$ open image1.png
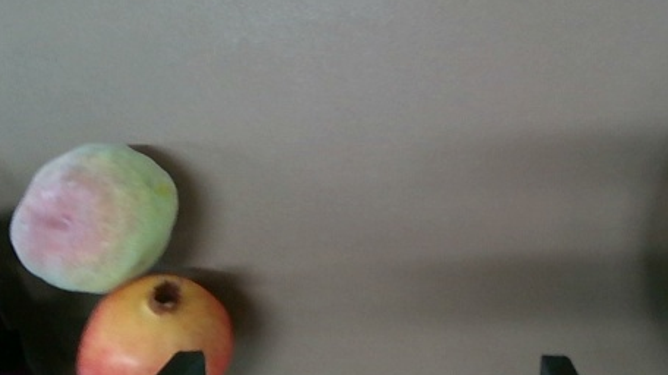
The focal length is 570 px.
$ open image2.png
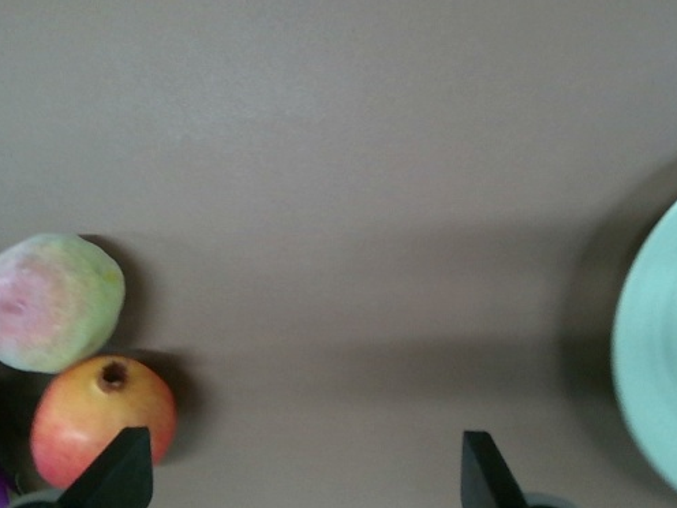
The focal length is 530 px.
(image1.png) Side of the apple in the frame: left.
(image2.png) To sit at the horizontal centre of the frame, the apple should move right.
